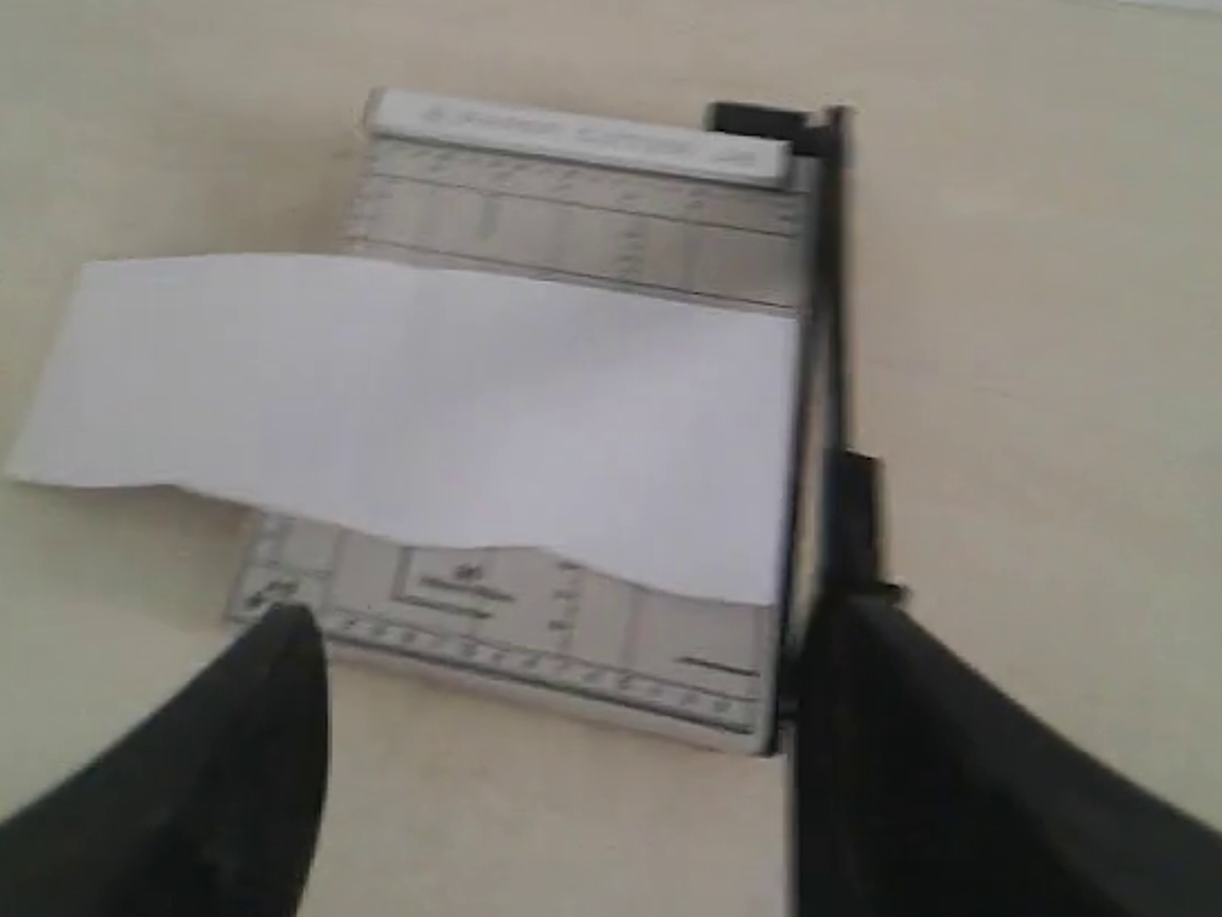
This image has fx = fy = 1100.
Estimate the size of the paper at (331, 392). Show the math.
True size ≈ 29.1 cm
Opposite edges: (56, 349), (785, 464)
Apparent size = sqrt((785 - 56)^2 + (464 - 349)^2) = 738 px
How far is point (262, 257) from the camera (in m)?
0.432
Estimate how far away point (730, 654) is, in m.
0.351
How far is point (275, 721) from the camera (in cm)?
10.1
